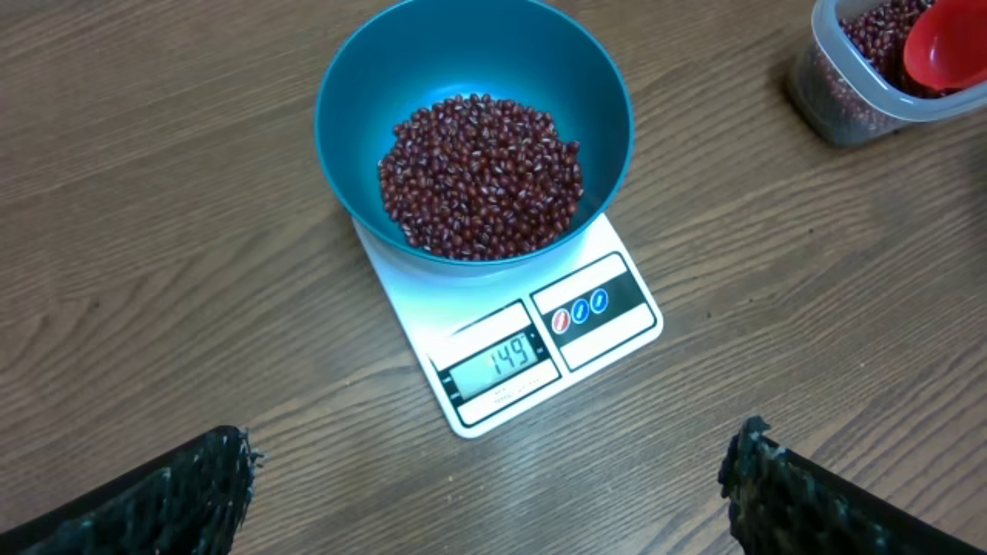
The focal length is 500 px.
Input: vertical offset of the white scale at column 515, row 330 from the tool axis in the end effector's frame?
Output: 9.8 cm down
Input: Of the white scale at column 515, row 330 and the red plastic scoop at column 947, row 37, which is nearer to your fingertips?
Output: the white scale
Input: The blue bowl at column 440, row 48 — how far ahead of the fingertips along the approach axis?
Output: about 27.5 cm
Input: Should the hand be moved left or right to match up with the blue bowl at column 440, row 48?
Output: left
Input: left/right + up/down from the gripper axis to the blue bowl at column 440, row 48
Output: 3.5 cm left, 6.4 cm up
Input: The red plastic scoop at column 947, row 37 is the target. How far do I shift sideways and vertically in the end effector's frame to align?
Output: 30.5 cm right, 7.1 cm up
